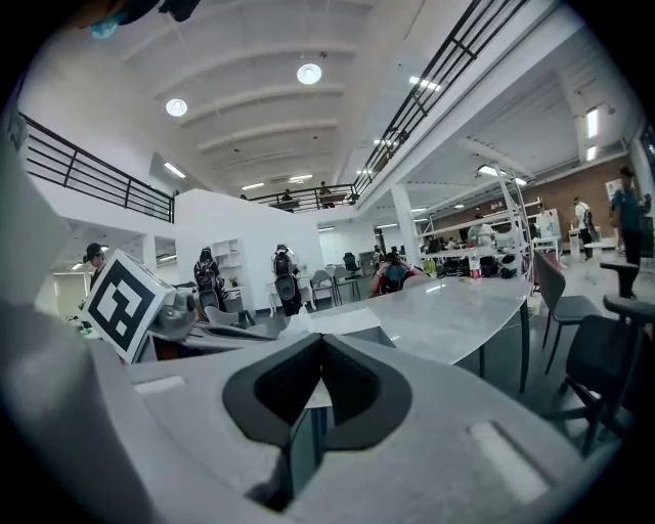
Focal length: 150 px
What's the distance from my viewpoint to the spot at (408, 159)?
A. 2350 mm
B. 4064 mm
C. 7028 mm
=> A. 2350 mm
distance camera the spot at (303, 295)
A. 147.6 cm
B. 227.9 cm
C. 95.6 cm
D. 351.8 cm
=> D. 351.8 cm
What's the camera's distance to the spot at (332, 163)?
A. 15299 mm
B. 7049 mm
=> B. 7049 mm
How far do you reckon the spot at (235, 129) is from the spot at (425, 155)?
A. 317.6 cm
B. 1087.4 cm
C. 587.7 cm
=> C. 587.7 cm
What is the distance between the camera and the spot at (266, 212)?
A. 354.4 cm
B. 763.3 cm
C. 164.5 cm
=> A. 354.4 cm
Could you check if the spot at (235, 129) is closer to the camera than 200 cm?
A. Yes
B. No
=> B. No
